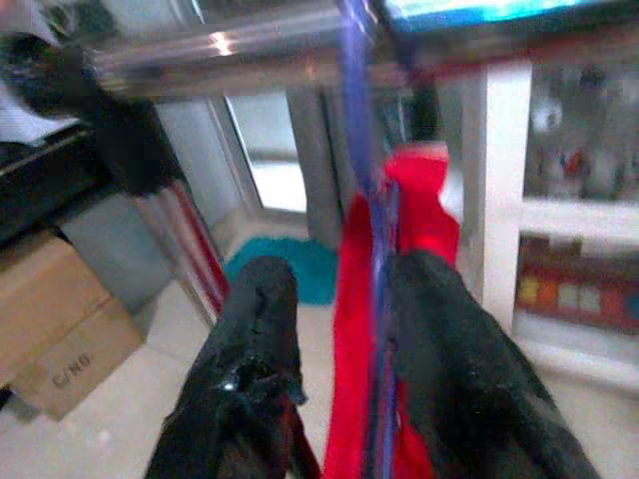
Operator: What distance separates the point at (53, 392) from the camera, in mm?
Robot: Roughly 1073 millimetres.
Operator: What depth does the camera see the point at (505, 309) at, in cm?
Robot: I'd say 83.2 centimetres.
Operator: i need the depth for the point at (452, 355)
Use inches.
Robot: The camera is 2.5 inches from the point at (452, 355).
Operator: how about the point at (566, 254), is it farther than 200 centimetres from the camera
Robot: No
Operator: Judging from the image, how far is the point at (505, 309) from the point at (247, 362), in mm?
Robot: Just about 874 millimetres.
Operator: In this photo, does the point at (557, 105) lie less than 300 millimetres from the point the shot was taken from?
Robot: No
